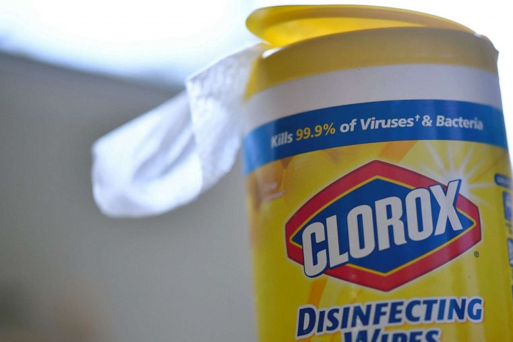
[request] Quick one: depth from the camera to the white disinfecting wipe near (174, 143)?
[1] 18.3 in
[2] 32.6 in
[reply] 1
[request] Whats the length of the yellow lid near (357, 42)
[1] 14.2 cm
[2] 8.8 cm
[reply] 2
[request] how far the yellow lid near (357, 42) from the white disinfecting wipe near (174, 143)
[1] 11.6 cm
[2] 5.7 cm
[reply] 1
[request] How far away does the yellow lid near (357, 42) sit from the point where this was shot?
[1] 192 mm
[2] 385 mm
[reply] 2
